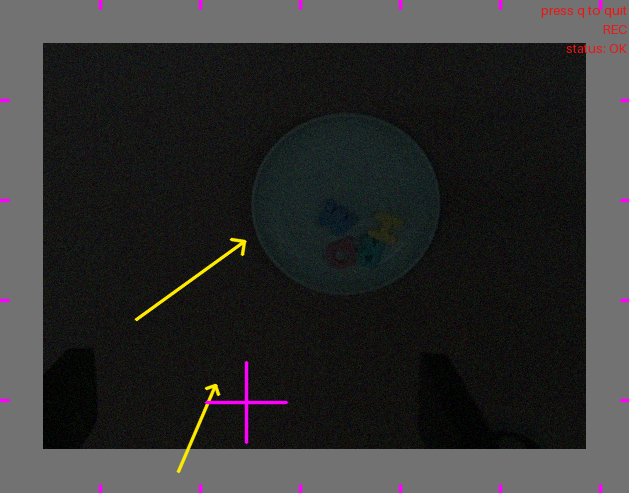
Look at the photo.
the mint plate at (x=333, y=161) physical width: 20.0 centimetres
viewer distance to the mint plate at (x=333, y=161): 59.7 centimetres
